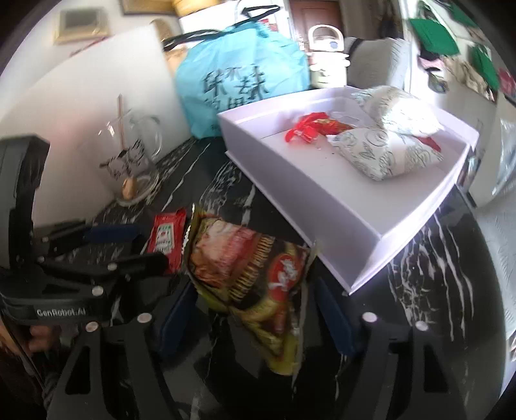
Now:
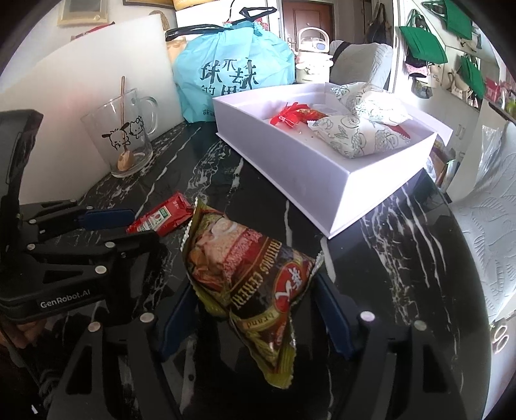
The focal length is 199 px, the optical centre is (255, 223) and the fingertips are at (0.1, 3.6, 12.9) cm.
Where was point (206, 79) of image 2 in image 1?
[209, 92]
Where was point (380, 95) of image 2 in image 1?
[409, 102]
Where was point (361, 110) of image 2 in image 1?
[388, 123]
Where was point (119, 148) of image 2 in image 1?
[120, 177]
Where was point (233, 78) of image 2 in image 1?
[239, 89]
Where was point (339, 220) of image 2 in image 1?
[365, 274]
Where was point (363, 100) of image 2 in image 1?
[390, 110]
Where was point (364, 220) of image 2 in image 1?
[392, 265]
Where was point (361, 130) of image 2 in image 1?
[390, 148]
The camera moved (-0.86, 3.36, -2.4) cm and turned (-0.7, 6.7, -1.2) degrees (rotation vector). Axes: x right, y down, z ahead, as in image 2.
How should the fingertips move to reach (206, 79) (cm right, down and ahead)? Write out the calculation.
In image 1: (209, 92)
Lens distortion: too large to triangulate
Estimated depth ≈ 22.2 cm
Right of the camera ≈ -7.0 cm
Down from the camera ≈ -20.6 cm
From the fingertips = (right, down, depth) − fingertips = (-7.0, -20.6, 22.2) − (0.1, 3.6, 12.9) = (-7.1, -24.2, 9.3) cm
Would the fingertips close on that exact spot? no
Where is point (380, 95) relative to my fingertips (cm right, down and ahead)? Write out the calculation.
In image 1: (409, 102)
Lens distortion: too large to triangulate
Estimated depth ≈ 16.4 cm
Right of the camera ≈ 14.9 cm
Down from the camera ≈ -15.2 cm
From the fingertips = (right, down, depth) − fingertips = (14.9, -15.2, 16.4) − (0.1, 3.6, 12.9) = (14.8, -18.8, 3.5) cm
Would the fingertips close on that exact spot? no
